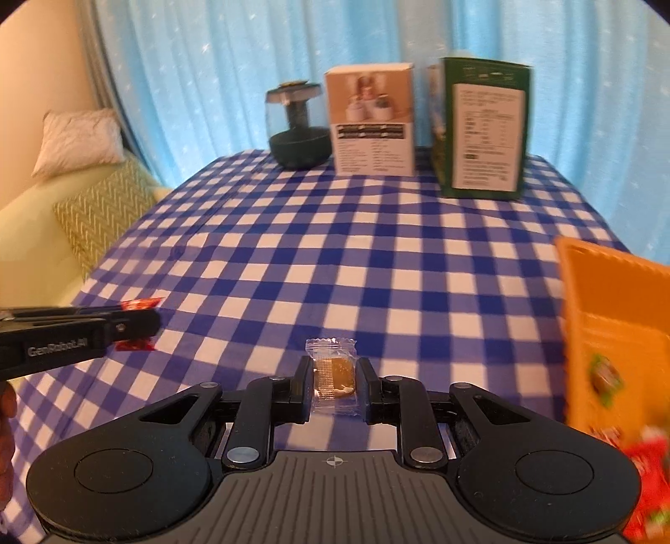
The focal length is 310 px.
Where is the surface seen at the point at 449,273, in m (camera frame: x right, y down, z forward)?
(0.116, -0.016, 0.301)

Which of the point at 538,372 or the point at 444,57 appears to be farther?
the point at 444,57

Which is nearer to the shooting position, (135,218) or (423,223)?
(423,223)

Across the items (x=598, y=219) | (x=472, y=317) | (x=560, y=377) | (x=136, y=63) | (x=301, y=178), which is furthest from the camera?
(x=136, y=63)

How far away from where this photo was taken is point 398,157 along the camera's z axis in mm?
462

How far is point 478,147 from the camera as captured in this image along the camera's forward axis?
0.351m

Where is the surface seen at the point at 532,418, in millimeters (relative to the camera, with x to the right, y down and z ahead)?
(51, 33, 64)

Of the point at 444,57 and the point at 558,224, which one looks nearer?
the point at 444,57

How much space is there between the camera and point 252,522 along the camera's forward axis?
0.127 ft

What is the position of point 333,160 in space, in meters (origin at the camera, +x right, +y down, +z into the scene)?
(-0.001, -0.249, 0.571)

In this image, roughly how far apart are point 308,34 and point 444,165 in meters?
0.557

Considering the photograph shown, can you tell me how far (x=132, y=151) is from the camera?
1124mm

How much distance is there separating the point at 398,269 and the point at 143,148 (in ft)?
4.549

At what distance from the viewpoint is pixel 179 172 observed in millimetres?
1179

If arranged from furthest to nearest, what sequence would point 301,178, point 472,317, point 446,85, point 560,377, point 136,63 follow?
point 136,63 → point 301,178 → point 446,85 → point 472,317 → point 560,377

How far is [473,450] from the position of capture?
0.182 ft

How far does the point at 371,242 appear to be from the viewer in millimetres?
353

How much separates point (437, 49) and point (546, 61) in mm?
235

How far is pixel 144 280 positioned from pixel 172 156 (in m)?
1.043

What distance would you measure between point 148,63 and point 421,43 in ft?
3.363

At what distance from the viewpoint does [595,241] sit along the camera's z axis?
0.300m

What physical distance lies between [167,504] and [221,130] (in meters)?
1.117

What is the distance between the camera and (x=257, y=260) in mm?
357
